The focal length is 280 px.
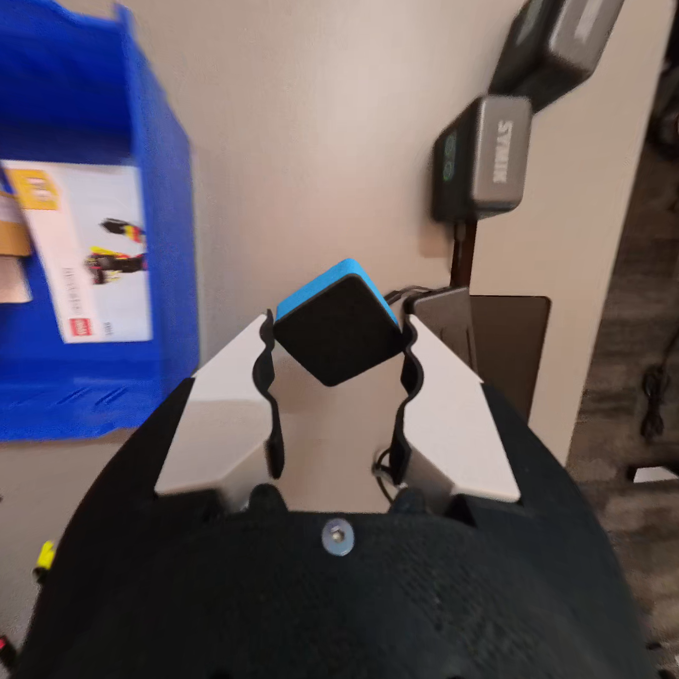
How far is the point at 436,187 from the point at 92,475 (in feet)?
1.387

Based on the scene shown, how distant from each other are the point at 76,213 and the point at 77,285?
55 millimetres

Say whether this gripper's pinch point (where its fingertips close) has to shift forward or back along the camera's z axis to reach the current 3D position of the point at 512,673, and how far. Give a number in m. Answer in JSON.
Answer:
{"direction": "back", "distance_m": 0.116}

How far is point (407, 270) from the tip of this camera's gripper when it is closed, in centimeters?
14.6

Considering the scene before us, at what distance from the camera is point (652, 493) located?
138.7 centimetres

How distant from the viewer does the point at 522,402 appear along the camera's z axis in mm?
324

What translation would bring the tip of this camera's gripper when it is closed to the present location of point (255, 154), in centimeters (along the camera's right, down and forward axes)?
(-6.9, -13.8, 8.2)

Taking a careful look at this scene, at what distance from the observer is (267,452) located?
70mm

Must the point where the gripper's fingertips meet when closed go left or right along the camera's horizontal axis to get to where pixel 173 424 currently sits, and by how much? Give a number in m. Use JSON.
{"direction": "left", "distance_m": 0.044}

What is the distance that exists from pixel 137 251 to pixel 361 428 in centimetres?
26.0

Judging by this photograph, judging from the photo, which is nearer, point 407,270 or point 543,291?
point 407,270

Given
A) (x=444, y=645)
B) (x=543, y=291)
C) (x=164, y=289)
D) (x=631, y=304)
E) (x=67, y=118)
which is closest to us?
(x=444, y=645)

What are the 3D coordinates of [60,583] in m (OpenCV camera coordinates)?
(-0.046, 0.040, 0.047)

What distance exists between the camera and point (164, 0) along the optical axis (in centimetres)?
20.4

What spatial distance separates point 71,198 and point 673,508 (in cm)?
243.7

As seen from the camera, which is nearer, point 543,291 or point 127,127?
point 127,127

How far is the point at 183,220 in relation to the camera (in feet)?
0.686

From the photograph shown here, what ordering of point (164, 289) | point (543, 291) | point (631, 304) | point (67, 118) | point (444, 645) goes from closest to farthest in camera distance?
point (444, 645)
point (164, 289)
point (67, 118)
point (543, 291)
point (631, 304)

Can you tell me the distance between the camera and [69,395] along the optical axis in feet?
0.652

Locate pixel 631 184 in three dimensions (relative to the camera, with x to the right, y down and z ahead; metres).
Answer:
(0.287, -0.152, 0.281)

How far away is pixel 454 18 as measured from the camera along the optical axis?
9.05 inches

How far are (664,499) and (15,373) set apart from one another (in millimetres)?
2338

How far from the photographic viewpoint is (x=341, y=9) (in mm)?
219

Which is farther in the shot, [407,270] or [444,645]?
[407,270]

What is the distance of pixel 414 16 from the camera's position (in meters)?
0.226

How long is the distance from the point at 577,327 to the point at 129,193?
0.437 meters

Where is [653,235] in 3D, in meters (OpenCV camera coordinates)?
(1.161, -0.384, 1.054)
